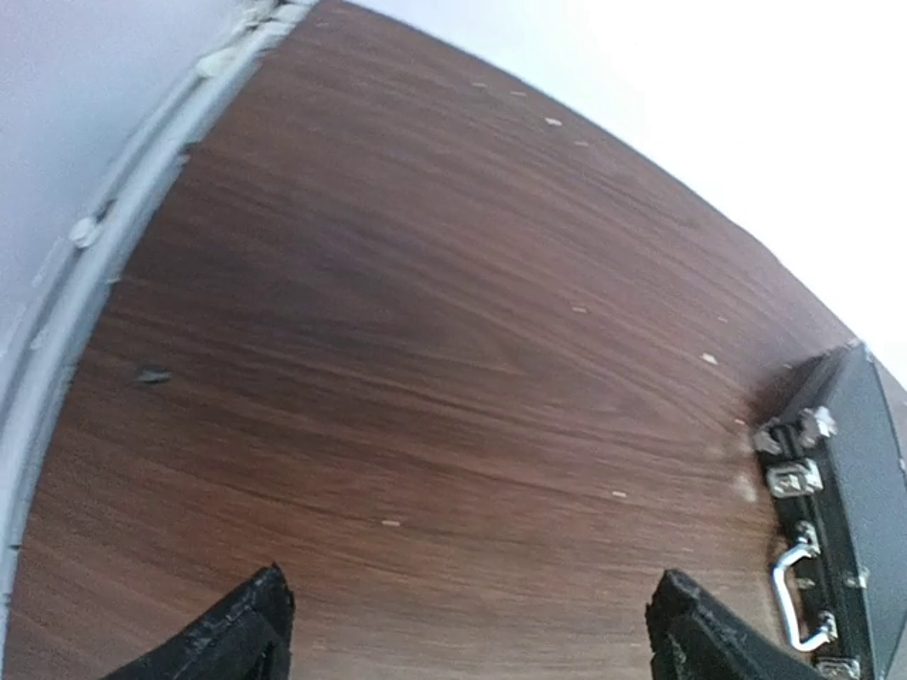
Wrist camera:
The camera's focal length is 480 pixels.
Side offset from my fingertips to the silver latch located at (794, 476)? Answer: The horizontal offset in the image from the tool tip to the silver latch located at (794, 476) is 0.241m to the right.
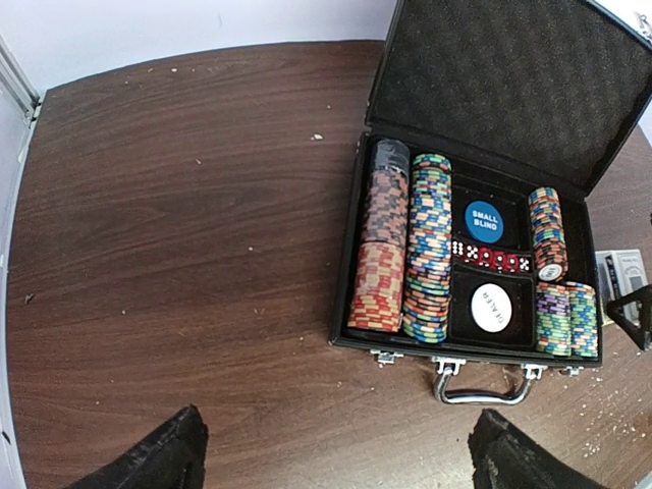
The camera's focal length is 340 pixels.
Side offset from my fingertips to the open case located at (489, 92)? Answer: The horizontal offset in the image from the tool tip to the open case located at (489, 92) is 0.147m to the right.
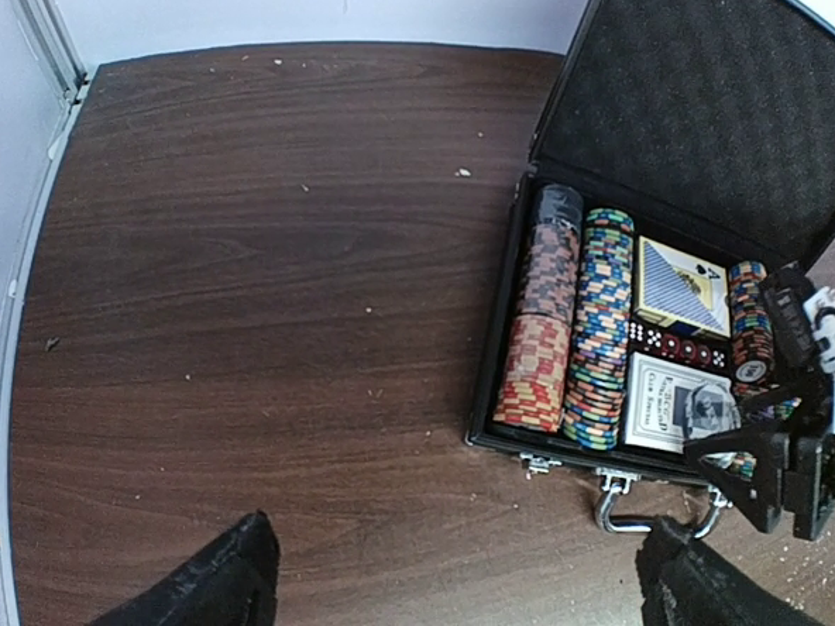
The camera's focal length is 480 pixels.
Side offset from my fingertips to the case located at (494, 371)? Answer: The horizontal offset in the image from the tool tip to the case located at (494, 371) is 0.022m to the right.
